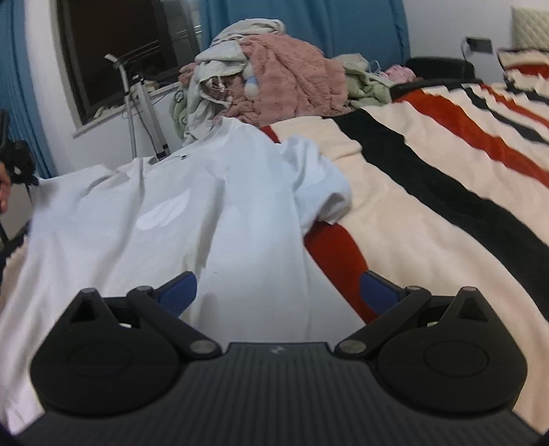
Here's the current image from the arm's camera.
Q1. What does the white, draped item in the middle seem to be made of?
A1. Soft fabric.

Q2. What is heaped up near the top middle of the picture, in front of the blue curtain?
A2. It is a pile of crumpled cloth in pinkish-brown and pale grey-green.

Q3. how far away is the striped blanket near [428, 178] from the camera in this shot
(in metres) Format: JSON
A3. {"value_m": 0.295}

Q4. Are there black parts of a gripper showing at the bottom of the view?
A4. Yes, there are.

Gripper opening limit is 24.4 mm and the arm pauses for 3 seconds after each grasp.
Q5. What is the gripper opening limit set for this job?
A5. 24.4 mm.

